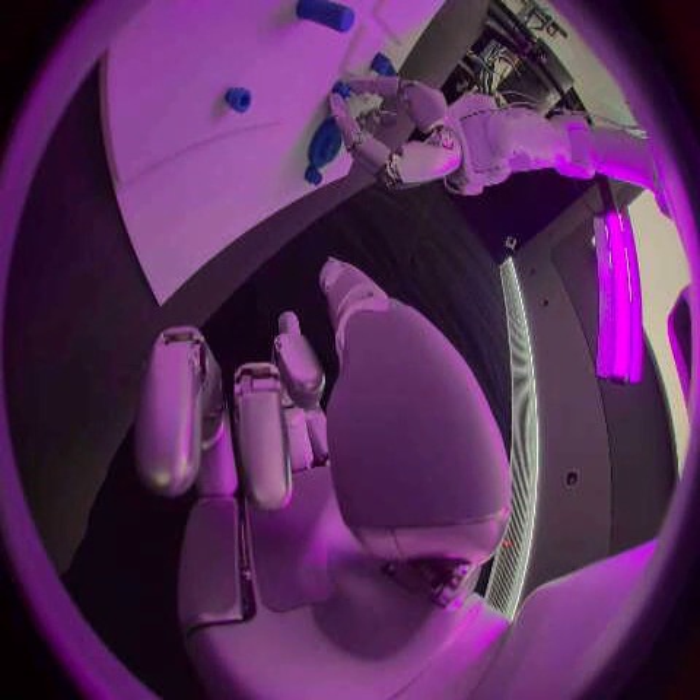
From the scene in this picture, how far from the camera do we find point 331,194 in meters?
0.375

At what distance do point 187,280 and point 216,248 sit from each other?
4.2 centimetres

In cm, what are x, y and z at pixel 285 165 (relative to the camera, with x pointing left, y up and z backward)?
(7.0, 17.2, -18.5)

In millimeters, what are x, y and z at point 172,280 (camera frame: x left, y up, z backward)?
(165, 53, -141)

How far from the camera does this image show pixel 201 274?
181 millimetres

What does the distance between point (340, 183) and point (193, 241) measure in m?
0.339

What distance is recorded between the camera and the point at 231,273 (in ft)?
0.783

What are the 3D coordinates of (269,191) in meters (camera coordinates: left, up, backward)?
(0.090, 0.151, -0.195)

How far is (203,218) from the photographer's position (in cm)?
13.3

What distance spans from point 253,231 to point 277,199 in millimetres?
47

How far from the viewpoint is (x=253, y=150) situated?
13.0 cm

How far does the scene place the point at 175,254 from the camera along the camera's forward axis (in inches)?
4.99

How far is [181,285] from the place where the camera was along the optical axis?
0.156 metres

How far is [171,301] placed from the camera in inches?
6.05

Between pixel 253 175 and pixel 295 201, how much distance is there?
127mm

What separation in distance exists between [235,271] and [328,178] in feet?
0.701

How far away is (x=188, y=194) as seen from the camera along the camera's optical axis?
10.3cm

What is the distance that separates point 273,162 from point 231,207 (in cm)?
6.0
